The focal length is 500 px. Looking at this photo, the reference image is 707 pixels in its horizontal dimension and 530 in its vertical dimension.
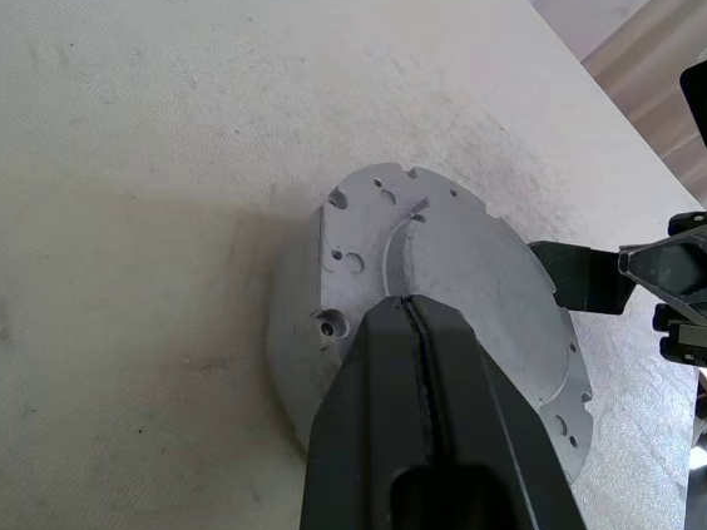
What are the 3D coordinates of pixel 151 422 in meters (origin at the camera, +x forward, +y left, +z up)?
(0.100, 0.041, -0.032)

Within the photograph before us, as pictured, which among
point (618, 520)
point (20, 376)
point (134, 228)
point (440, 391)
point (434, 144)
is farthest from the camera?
point (434, 144)

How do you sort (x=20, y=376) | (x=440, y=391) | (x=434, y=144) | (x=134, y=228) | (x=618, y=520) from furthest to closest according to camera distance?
(x=434, y=144) > (x=618, y=520) > (x=134, y=228) > (x=20, y=376) > (x=440, y=391)

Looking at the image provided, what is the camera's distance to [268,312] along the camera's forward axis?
125 millimetres

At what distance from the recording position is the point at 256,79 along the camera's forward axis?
0.180 m

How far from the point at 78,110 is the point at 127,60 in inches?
1.14

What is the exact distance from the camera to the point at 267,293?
5.21 inches

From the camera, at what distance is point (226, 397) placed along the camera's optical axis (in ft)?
0.362

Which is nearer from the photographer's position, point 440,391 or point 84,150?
point 440,391

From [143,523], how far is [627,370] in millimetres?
221

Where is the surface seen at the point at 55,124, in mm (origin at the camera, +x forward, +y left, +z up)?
(124, 75, 35)

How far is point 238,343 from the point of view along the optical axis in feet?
0.391

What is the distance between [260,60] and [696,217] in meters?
0.162

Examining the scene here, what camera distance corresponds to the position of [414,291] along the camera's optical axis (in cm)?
11.4

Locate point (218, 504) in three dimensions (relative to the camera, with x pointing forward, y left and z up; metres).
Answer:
(0.098, 0.027, -0.048)

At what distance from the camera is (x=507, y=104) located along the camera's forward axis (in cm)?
32.4

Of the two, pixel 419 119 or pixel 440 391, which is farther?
pixel 419 119

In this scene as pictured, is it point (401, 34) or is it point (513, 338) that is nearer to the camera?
point (513, 338)

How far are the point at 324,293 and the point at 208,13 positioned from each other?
0.138m

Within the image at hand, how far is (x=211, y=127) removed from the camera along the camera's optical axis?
15.4 centimetres

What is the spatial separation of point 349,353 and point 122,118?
99 mm

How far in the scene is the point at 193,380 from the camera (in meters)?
0.109

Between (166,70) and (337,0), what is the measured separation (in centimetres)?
13.8
